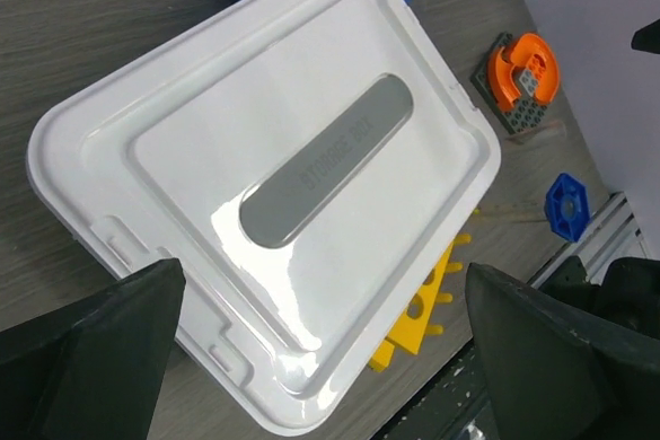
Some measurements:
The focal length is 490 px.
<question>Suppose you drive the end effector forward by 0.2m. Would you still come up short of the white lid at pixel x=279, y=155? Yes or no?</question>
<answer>no</answer>
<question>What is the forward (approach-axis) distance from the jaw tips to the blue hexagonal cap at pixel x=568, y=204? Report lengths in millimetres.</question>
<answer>178</answer>
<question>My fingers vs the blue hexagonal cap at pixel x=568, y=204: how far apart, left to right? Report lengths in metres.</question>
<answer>0.201 to the right</answer>
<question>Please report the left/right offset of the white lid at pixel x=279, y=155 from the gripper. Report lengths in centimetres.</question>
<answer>2.6 to the left</answer>
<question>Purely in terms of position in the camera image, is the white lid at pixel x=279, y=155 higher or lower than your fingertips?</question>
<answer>higher</answer>
